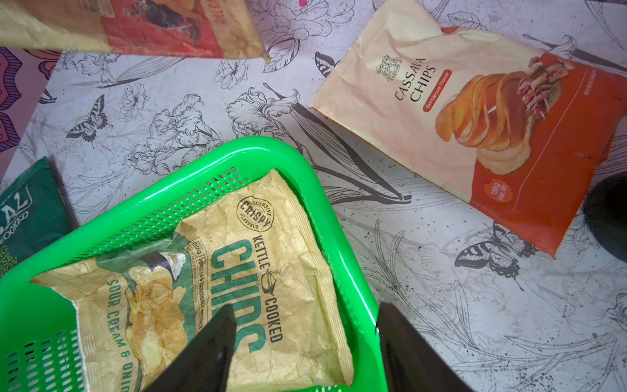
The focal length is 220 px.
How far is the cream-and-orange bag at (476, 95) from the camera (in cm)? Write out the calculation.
Real size: about 18.3 cm
Opposite edges: (431, 181), (507, 37)
Size in pixels = sqrt((507 - 431)^2 + (181 - 37)^2) = 163 px
Distance from the camera = focal length * real size / size in pixels = 220 * 18.3 / 163 = 24.7 cm
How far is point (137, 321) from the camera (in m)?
0.248
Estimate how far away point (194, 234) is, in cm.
26.2
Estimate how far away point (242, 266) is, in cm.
25.7
